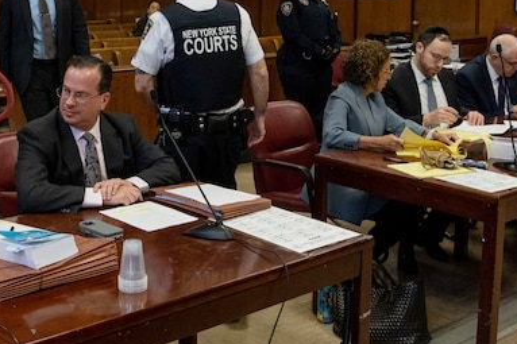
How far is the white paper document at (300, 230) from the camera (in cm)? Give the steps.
Opposite edges: (224, 221), (359, 235)
Actual size ≈ 39.1 cm
Apparent size = √((359 - 224)² + (235 - 221)²) = 136 px
Focal length ≈ 850 px
Distance = focal length × actual size / apparent size = 850 × 39.1 / 136 = 244.4 cm
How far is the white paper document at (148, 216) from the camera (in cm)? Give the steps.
Opposite edges: (100, 212), (197, 219)
Actual size ≈ 29.7 cm
Apparent size = √((197 - 100)² + (219 - 212)²) = 97 px
Distance = focal length × actual size / apparent size = 850 × 29.7 / 97 = 260.3 cm
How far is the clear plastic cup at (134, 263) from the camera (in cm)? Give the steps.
Opposite edges: (132, 238), (132, 294)
Actual size ≈ 13.1 cm
Apparent size = 294 - 238 = 56 px
Distance = focal length × actual size / apparent size = 850 × 13.1 / 56 = 198.8 cm
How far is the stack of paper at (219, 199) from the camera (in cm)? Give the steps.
Opposite edges: (155, 188), (255, 211)
Actual size ≈ 32.9 cm
Apparent size = √((255 - 155)² + (211 - 188)²) = 103 px
Distance = focal length × actual size / apparent size = 850 × 32.9 / 103 = 271.5 cm
